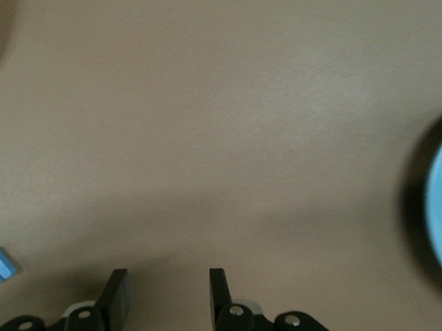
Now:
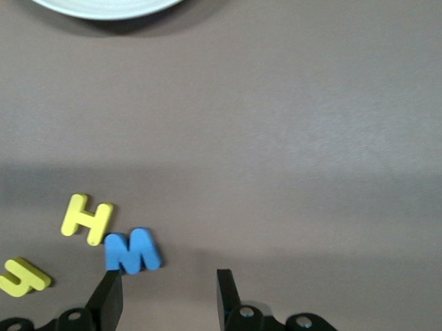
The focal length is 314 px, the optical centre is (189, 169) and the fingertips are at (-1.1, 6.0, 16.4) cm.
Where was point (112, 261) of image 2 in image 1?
out of view
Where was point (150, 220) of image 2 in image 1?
out of view
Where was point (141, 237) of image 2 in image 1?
out of view
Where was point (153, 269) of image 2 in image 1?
[8, 277]
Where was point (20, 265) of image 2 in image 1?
out of view
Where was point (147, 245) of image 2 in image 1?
out of view
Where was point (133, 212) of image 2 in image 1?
out of view
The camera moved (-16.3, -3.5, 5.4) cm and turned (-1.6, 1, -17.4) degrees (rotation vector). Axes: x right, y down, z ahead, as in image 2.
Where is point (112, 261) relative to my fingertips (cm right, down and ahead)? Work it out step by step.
Match in image 1: out of view, so can't triangulate
Estimated depth ≈ 22.5 cm
Right of the camera = (x − centre x) × depth ÷ focal length = (112 − 189) × 22.5 ÷ 314 = -5.5 cm
Down from the camera = (y − centre y) × depth ÷ focal length = (261 − 169) × 22.5 ÷ 314 = 6.6 cm
Offset = (right, down, depth) − fingertips = (-5.5, 6.6, 22.5) − (-1.1, 6.0, 16.4) = (-4.4, 0.6, 6.1) cm
If I closed now, would that point be between the fingertips? no
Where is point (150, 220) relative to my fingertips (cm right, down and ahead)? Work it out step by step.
Match in image 1: out of view, so can't triangulate
Estimated depth ≈ 22.9 cm
Right of the camera = (x − centre x) × depth ÷ focal length = (150 − 189) × 22.9 ÷ 314 = -2.8 cm
Down from the camera = (y − centre y) × depth ÷ focal length = (220 − 169) × 22.9 ÷ 314 = 3.7 cm
Offset = (right, down, depth) − fingertips = (-2.8, 3.7, 22.9) − (-1.1, 6.0, 16.4) = (-1.7, -2.3, 6.5) cm
If I closed now, would that point be between the fingertips? no
